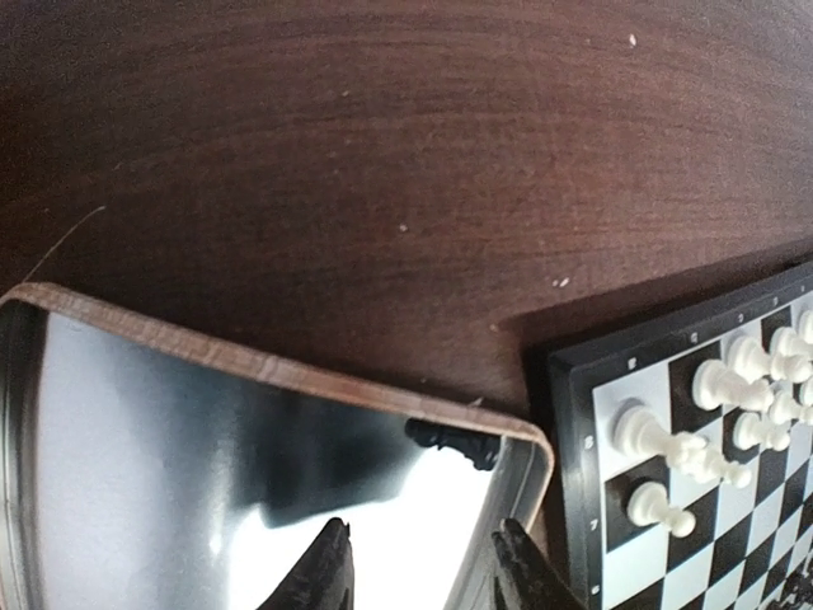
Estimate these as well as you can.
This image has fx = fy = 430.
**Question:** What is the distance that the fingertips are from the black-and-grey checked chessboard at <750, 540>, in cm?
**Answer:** Around 18.7cm to the black-and-grey checked chessboard at <750, 540>.

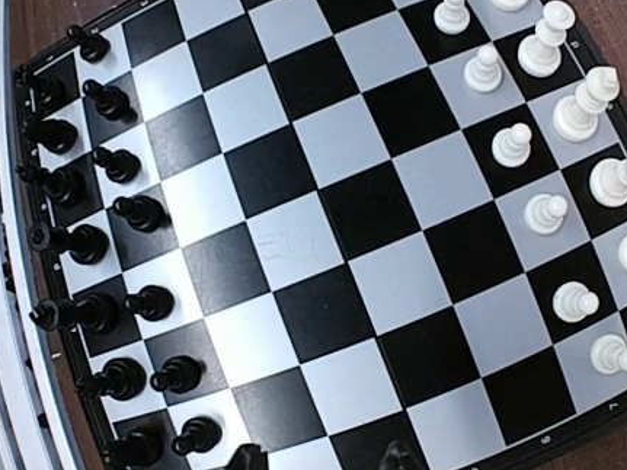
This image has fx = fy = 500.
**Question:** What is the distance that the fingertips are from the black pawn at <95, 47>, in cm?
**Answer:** Around 22.4cm to the black pawn at <95, 47>.

